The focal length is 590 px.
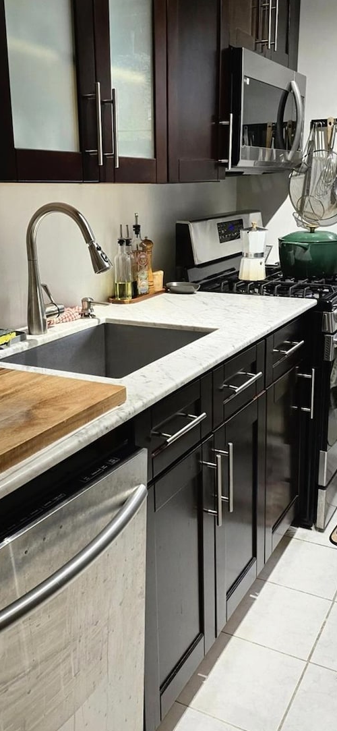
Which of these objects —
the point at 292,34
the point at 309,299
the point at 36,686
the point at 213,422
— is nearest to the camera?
the point at 36,686

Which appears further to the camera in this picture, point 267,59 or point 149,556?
point 267,59

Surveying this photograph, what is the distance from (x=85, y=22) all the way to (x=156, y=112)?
0.36 meters

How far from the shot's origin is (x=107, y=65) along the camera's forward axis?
1.18 meters

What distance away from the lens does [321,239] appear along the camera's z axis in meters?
1.96

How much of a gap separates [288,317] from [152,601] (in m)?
0.81

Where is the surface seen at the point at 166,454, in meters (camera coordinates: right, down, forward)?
(0.00, 0.16, 1.06)

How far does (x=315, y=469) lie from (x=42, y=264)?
42.2 inches

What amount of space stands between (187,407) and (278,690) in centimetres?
52

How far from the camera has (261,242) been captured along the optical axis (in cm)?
199

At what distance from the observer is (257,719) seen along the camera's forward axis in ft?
2.62

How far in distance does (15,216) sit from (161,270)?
77cm

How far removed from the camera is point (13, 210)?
1344mm

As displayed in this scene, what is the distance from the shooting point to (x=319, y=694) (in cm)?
112

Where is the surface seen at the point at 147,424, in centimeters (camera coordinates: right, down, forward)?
(-4, 10, 98)

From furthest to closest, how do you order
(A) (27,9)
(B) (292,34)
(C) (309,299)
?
1. (B) (292,34)
2. (C) (309,299)
3. (A) (27,9)

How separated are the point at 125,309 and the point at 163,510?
0.69 meters

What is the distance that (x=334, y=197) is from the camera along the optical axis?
2.04 metres

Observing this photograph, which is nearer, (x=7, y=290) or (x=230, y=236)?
(x=7, y=290)

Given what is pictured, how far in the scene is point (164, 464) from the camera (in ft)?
3.47

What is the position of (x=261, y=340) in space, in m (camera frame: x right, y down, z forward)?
(0.23, -0.06, 1.46)

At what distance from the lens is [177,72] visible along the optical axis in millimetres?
1456

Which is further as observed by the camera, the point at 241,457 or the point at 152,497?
the point at 241,457
